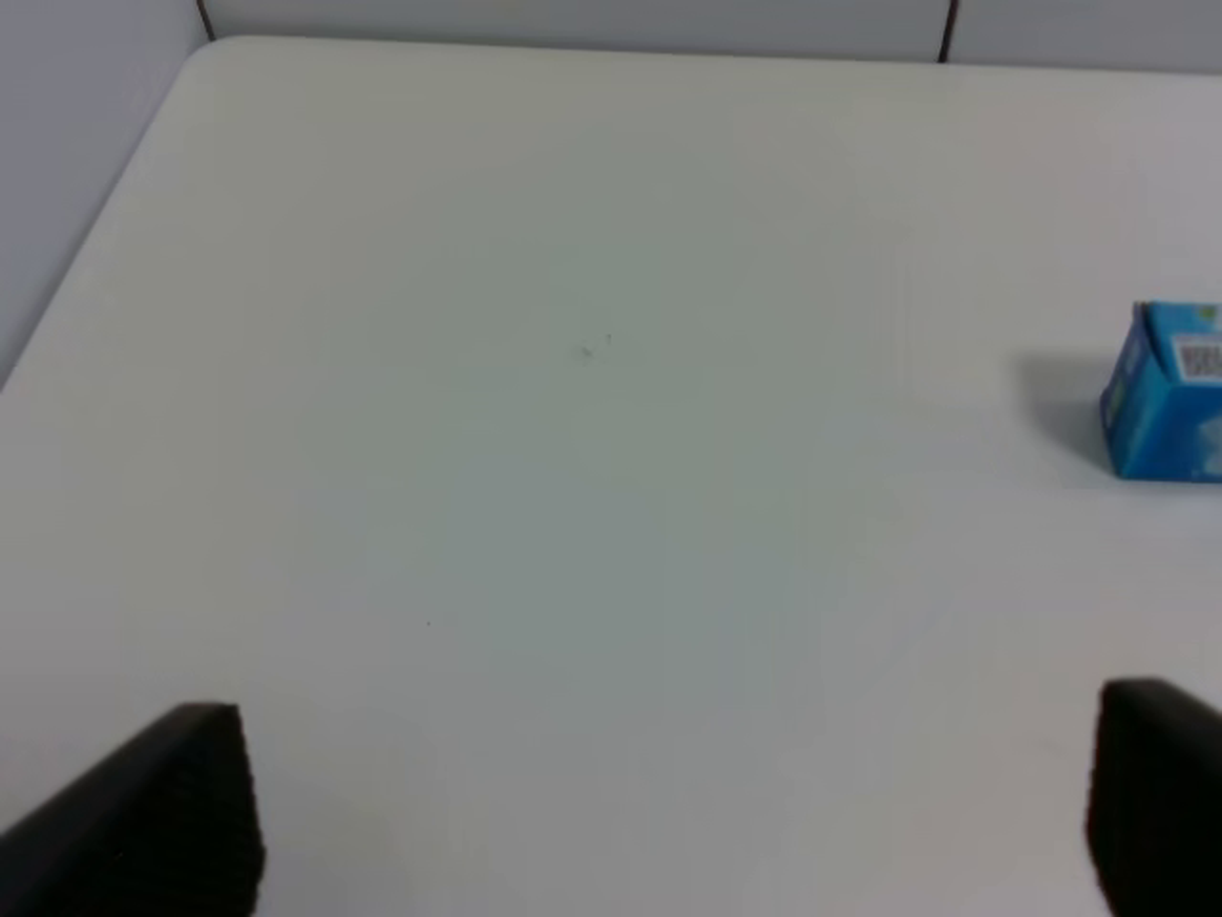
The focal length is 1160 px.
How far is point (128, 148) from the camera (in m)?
0.528
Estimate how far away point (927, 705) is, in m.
0.342
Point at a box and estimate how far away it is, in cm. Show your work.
Location: (1159, 405)
Edge pixels: (1160, 302), (1160, 478)
Size in pixels = 478 − 302 = 176 px
Actual size ≈ 5.9 cm
Depth = focal length × actual size / size in pixels = 1160 × 5.9 / 176 = 38.9 cm
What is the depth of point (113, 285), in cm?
46.5
